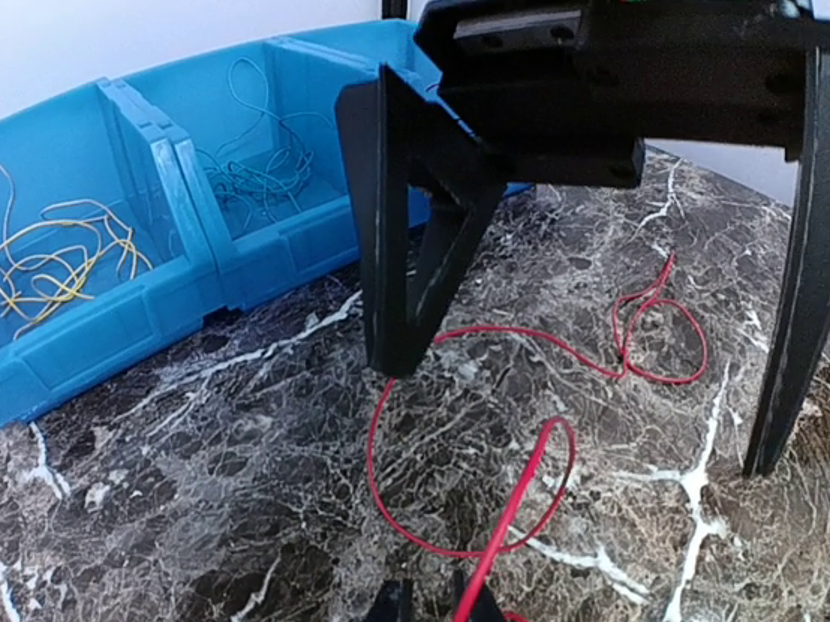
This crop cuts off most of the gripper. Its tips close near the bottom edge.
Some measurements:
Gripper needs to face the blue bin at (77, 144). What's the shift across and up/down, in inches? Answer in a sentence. It needs 11.1 inches left and 3.4 inches up.
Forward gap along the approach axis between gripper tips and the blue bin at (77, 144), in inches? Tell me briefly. 11.8 inches along the approach axis.
